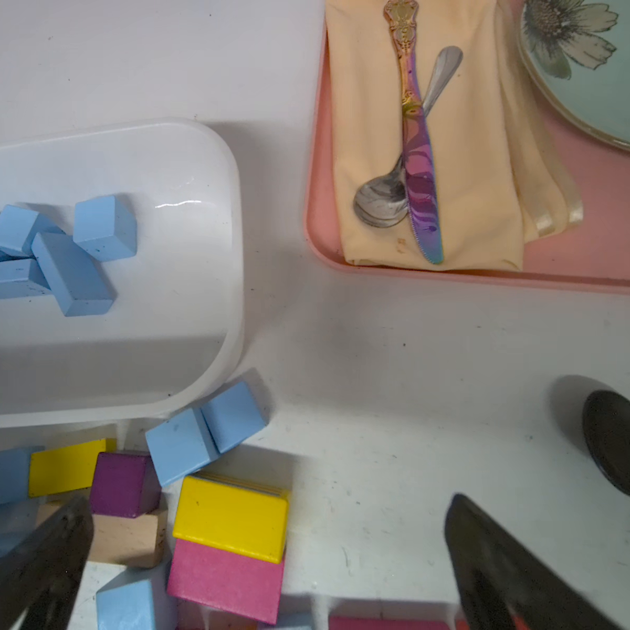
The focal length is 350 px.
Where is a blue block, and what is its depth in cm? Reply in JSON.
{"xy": [84, 296], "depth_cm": 23.2}
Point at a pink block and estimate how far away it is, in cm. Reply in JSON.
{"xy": [224, 580], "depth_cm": 18.5}
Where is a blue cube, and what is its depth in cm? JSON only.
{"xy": [21, 224], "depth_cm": 24.7}
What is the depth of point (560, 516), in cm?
18.9
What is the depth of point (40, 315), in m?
0.259
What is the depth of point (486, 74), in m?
0.250
